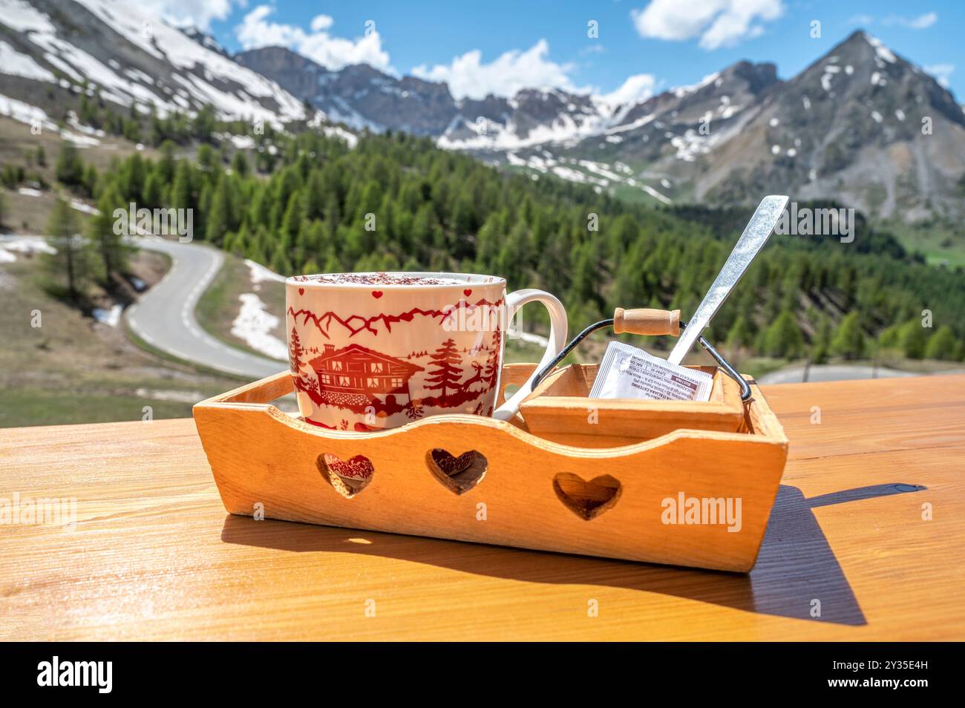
longest extent of the ceramic mug at (404, 346): 118mm
true length of the wooden tray at (498, 480): 234mm
real distance the sugar packet at (646, 377) to the wooden tray at (498, 480): 90mm
